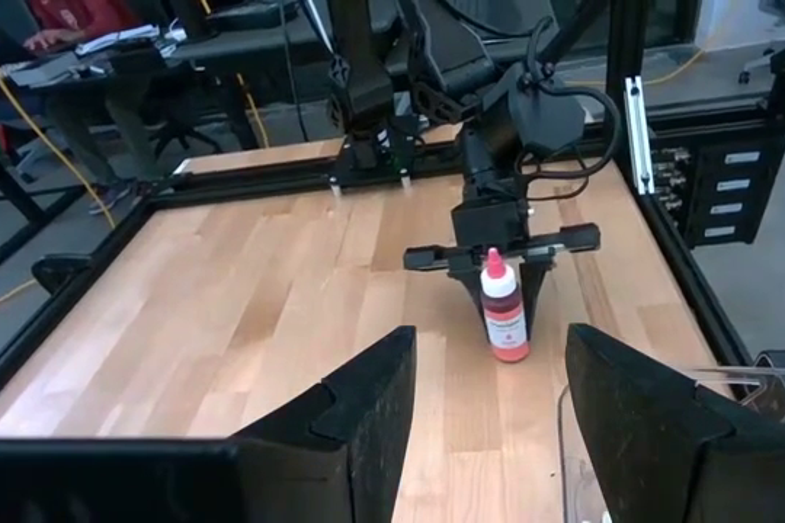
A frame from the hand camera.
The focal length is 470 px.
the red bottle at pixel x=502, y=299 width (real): 3.3 cm.
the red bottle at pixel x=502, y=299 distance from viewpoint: 39.1 cm.
